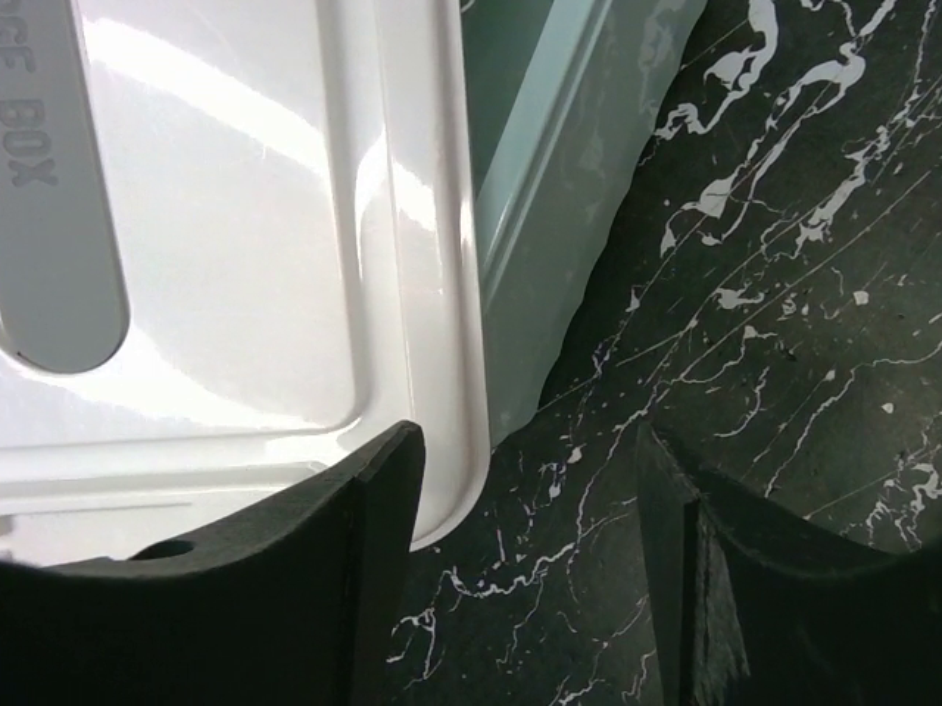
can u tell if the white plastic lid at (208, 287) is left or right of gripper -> My answer: left.
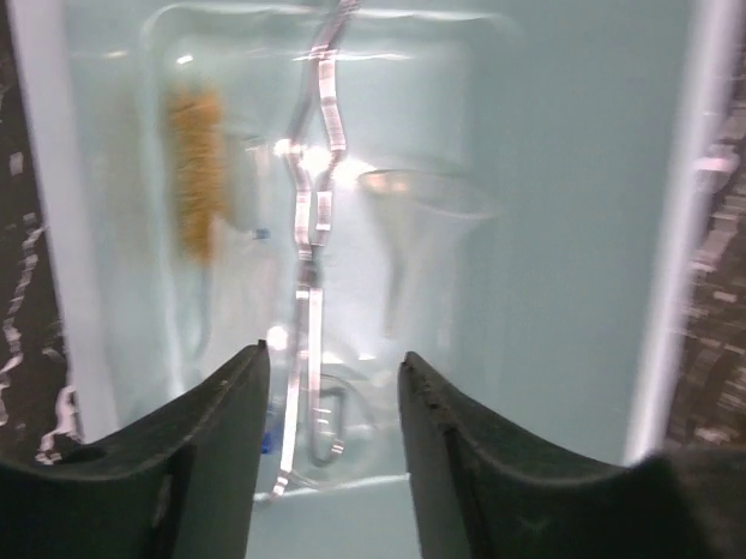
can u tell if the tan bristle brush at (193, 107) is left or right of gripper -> My answer: left.
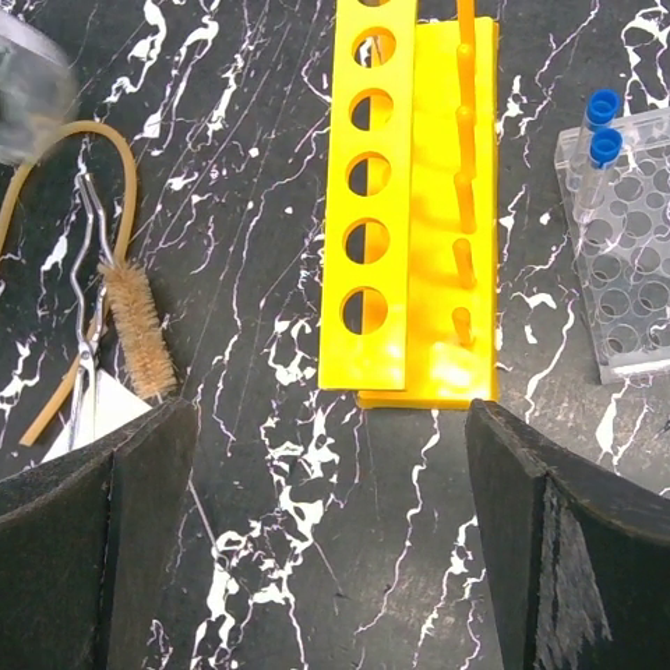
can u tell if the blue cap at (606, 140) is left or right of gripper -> My answer: right.
